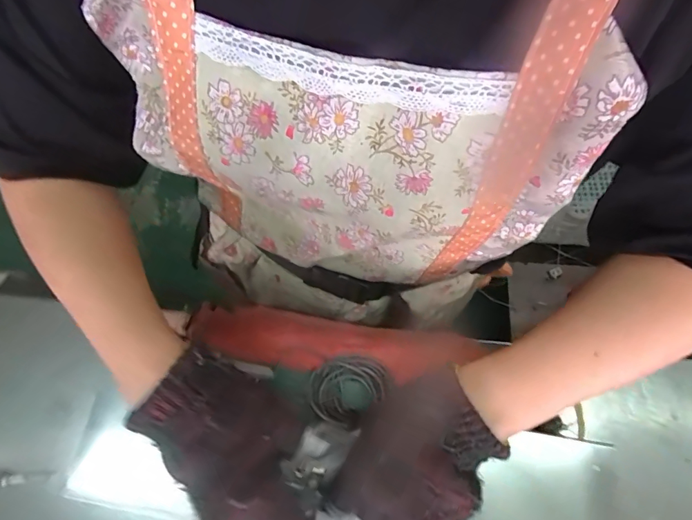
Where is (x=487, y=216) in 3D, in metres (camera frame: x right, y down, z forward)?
(0.084, -0.026, 0.263)

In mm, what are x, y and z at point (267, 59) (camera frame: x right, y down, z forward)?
(-41, -104, 229)

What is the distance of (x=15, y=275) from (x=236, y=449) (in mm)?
702

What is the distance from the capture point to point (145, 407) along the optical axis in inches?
10.46

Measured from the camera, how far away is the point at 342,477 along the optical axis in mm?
319

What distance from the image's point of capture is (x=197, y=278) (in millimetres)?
1401

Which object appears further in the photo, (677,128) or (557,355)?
(557,355)

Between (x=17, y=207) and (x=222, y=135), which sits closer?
(x=222, y=135)

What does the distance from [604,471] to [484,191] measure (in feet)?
2.204

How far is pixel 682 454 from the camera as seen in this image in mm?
631

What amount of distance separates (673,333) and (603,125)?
0.176 m

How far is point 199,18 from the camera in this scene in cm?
22.2

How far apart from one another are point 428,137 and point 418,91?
0.94 inches

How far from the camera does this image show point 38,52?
258 millimetres

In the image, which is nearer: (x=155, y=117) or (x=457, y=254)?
(x=155, y=117)

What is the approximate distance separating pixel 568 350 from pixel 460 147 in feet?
0.557

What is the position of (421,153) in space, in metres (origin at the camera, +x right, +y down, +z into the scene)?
(0.040, -0.056, 0.233)

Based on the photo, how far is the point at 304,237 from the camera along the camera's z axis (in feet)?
1.081

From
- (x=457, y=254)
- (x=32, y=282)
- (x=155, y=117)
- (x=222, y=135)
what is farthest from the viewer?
(x=32, y=282)

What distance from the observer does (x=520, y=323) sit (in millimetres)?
1199

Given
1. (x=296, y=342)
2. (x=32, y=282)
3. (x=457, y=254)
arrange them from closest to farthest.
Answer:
1. (x=457, y=254)
2. (x=296, y=342)
3. (x=32, y=282)

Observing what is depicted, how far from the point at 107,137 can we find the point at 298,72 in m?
0.182

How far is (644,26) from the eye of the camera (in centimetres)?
18.6
